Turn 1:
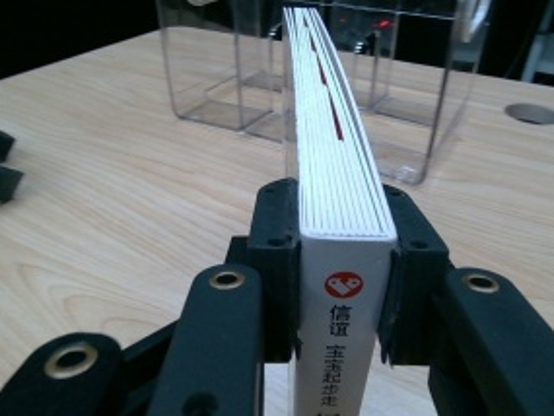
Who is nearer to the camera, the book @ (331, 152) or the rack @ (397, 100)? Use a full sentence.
Between the book @ (331, 152) and the rack @ (397, 100), the lens is nearest to the book.
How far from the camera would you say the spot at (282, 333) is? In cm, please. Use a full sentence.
The spot at (282, 333) has a depth from the camera of 8.0 cm.
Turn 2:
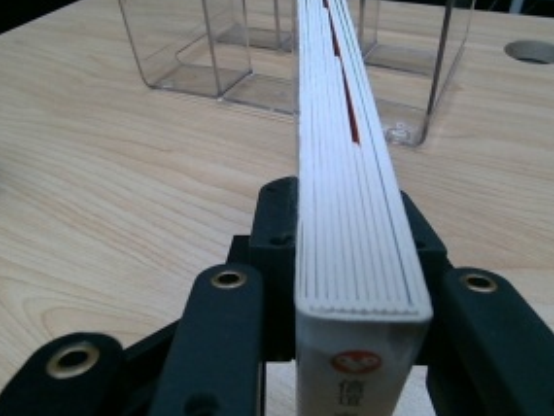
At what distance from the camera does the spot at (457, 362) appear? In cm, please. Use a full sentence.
The range from the camera to the spot at (457, 362) is 6.8 cm.
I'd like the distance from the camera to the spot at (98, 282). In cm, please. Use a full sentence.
The camera is separated from the spot at (98, 282) by 22.1 cm.
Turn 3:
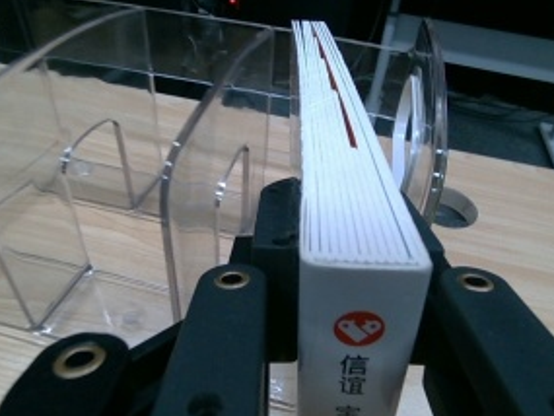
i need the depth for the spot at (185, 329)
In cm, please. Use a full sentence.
The spot at (185, 329) sits 6.3 cm from the camera.
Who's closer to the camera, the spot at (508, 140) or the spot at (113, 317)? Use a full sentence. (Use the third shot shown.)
Measured from the camera, the closer of the spot at (508, 140) and the spot at (113, 317) is the spot at (113, 317).
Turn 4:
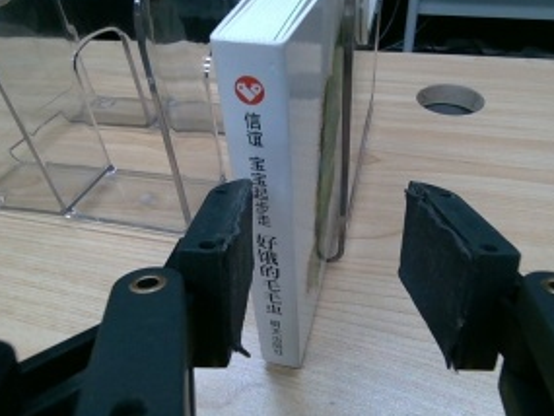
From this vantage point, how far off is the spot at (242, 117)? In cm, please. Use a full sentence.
The camera sees the spot at (242, 117) at a depth of 8.4 cm.
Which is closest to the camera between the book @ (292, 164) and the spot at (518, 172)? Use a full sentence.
Of the book @ (292, 164) and the spot at (518, 172), the shallower in depth is the book @ (292, 164).
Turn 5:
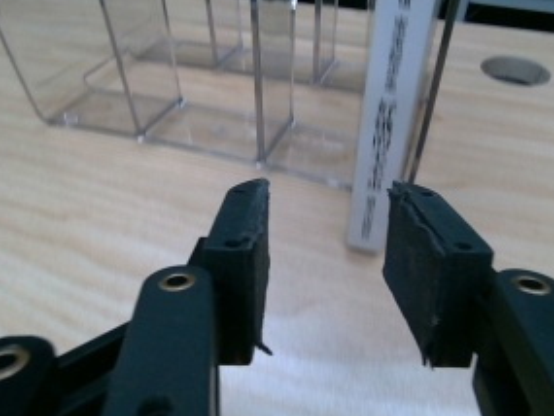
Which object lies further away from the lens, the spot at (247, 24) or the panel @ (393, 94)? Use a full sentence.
Between the spot at (247, 24) and the panel @ (393, 94), the object deeper in the scene is the spot at (247, 24).
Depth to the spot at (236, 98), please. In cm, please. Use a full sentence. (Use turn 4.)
The spot at (236, 98) lies at roughly 8.2 cm from the camera.
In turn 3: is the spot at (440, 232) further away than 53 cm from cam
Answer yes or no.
no
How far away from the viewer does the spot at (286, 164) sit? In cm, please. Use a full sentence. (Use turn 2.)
Relative to the camera, the spot at (286, 164) sits at a depth of 27.6 cm.
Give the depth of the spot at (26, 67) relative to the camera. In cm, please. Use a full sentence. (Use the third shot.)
The estimated depth of the spot at (26, 67) from the camera is 17.9 cm.
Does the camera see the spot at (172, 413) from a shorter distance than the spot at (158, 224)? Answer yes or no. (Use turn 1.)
yes
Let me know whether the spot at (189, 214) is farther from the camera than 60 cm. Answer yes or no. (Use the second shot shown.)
no
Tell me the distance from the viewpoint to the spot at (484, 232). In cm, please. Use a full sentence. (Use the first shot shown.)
Looking through the camera, the spot at (484, 232) is about 25.9 cm away.
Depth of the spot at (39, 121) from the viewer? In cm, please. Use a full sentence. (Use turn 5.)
The distance between the lens and the spot at (39, 121) is 28.6 cm.
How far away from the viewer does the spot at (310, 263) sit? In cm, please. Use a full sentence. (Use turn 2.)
The photo places the spot at (310, 263) at a depth of 6.6 cm.
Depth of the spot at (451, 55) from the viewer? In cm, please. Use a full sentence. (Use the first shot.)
The distance between the lens and the spot at (451, 55) is 24.3 cm.
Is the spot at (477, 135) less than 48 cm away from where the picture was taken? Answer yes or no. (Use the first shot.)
yes
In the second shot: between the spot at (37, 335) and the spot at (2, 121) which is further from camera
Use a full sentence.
Out of the spot at (37, 335) and the spot at (2, 121), the one further from the camera is the spot at (2, 121).
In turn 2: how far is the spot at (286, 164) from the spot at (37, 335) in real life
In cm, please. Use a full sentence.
The distance from the spot at (37, 335) to the spot at (286, 164) is 16.5 cm.
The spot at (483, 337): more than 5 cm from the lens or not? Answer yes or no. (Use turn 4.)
yes
